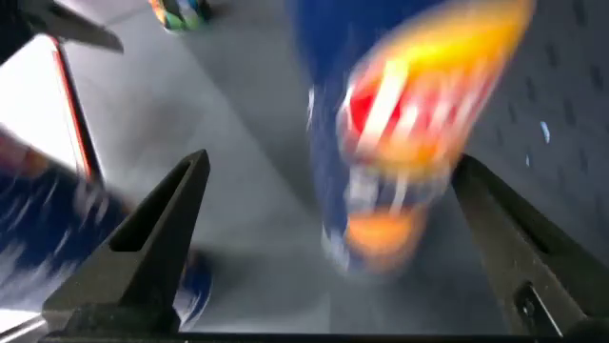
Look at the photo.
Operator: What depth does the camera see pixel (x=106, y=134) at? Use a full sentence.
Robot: Relative to the camera, pixel (x=106, y=134) sits at a depth of 30.3 centimeters.
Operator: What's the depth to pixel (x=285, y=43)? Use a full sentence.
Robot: The picture puts pixel (x=285, y=43) at a depth of 34.6 centimeters.
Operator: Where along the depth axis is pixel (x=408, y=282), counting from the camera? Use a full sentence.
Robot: From where the picture was taken, pixel (x=408, y=282) is about 19.3 centimeters away.
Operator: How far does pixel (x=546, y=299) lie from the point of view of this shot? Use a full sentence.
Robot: Looking through the camera, pixel (x=546, y=299) is about 7.0 centimeters away.
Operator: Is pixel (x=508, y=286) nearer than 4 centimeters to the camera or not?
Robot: no
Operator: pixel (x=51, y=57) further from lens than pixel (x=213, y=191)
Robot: yes
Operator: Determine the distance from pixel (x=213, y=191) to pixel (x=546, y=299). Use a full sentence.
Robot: The segment joining pixel (x=213, y=191) and pixel (x=546, y=299) has a length of 22.1 centimeters.
